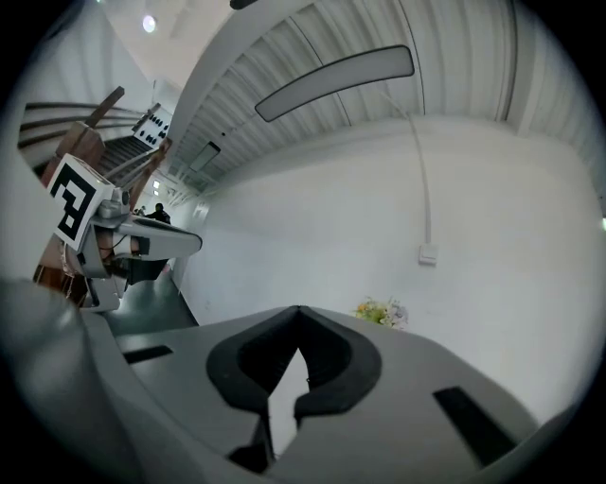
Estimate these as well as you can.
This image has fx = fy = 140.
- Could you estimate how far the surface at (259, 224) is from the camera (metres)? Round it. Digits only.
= 1.41
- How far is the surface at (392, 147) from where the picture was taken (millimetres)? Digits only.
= 901
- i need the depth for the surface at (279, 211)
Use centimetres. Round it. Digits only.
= 131
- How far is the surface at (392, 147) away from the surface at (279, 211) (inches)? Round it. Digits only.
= 43
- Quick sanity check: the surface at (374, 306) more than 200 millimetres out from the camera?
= Yes.
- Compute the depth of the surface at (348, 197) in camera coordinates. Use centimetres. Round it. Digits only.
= 97
